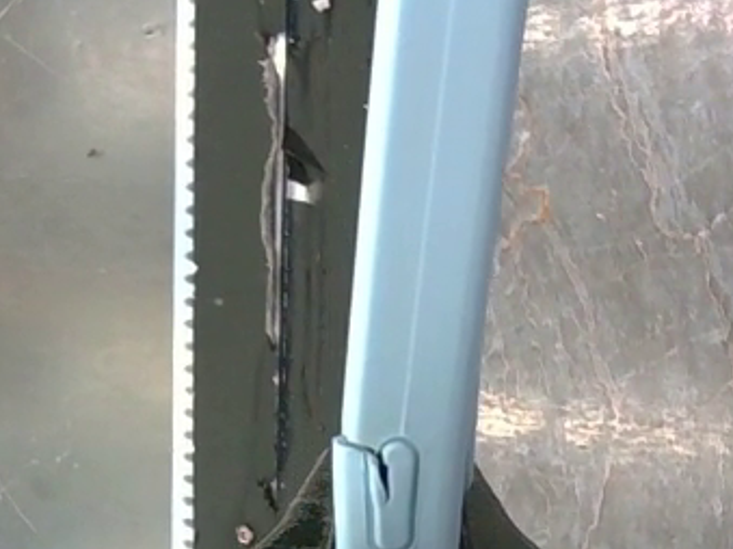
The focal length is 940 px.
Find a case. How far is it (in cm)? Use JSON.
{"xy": [429, 167], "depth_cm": 7.5}
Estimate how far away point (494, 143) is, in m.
0.075
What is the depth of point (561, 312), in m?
0.357
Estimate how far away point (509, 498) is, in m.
0.375
